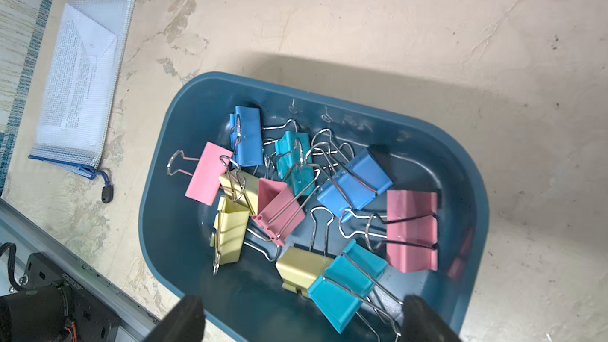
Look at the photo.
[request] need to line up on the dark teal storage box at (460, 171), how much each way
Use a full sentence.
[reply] You point straight at the dark teal storage box at (460, 171) after moving 0.088m to the right and 0.006m up.
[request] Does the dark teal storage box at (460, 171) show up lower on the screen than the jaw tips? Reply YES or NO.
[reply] NO.
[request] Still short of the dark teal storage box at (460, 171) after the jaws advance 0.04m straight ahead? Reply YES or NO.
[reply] YES.
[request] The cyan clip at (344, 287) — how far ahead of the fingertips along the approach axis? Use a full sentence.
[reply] In the gripper's forward direction, the gap from the tips to the cyan clip at (344, 287) measures 0.078m.
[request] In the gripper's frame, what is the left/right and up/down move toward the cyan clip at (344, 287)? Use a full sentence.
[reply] The sideways and vertical offset from the gripper's axis to the cyan clip at (344, 287) is 0.029m to the right and 0.081m down.
